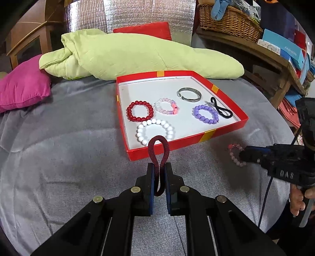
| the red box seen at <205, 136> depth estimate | 20 centimetres. |
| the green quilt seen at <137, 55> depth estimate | 31 centimetres. |
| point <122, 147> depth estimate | 20 centimetres. |
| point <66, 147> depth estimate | 19 centimetres. |
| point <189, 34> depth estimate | 71 centimetres. |
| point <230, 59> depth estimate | 39 centimetres. |
